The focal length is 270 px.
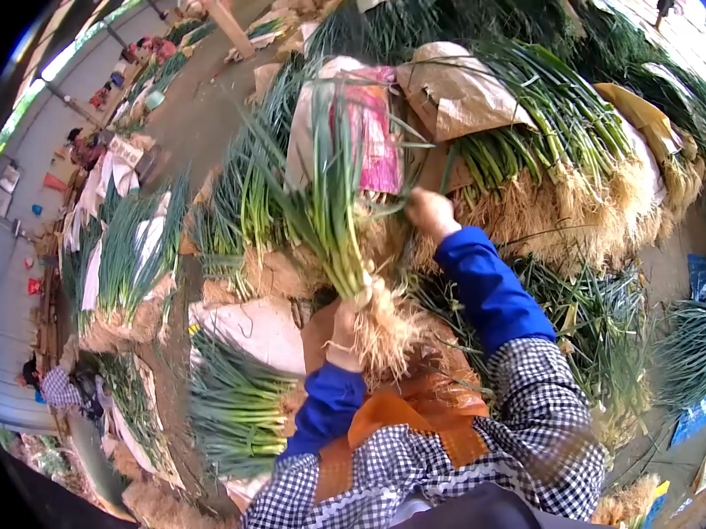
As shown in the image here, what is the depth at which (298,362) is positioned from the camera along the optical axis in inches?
37.63

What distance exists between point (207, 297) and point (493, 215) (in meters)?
1.104

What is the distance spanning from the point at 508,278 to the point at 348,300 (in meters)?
0.251

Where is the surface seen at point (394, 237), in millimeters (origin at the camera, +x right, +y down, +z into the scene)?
(92, -62, 602)

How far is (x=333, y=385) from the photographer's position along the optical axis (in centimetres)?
39.6

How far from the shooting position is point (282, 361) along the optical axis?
0.989 m

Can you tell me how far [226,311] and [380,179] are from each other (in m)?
0.910

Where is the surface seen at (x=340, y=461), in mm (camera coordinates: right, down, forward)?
(-21, 236, 262)

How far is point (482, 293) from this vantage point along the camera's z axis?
40.3cm

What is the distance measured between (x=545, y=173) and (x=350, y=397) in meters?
0.560

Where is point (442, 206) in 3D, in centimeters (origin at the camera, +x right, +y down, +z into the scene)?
(17.3, -11.4, 50.1)

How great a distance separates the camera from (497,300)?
0.360m

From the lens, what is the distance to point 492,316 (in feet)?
1.185

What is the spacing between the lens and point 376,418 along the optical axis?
1.177ft

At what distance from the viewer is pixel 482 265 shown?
404 mm

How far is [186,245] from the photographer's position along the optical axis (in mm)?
1398

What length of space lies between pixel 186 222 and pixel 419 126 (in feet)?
4.803
